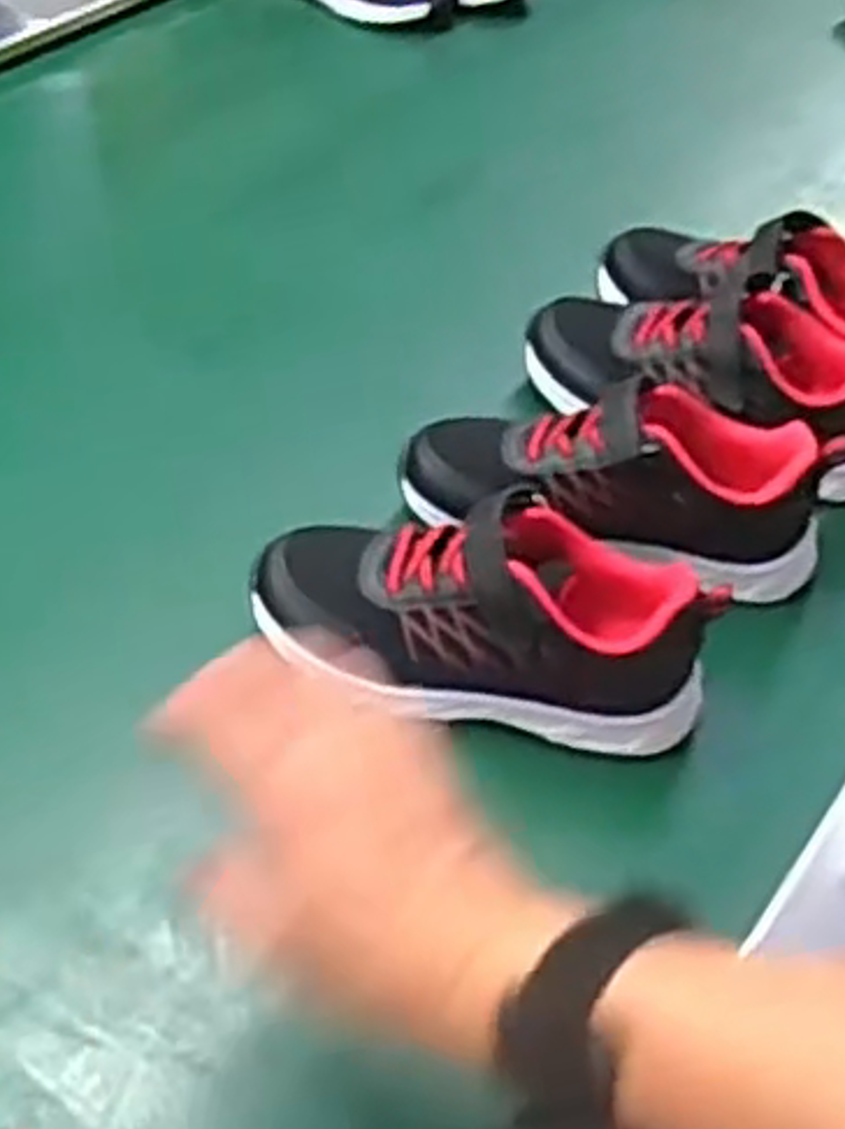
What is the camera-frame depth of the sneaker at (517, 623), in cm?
60.5
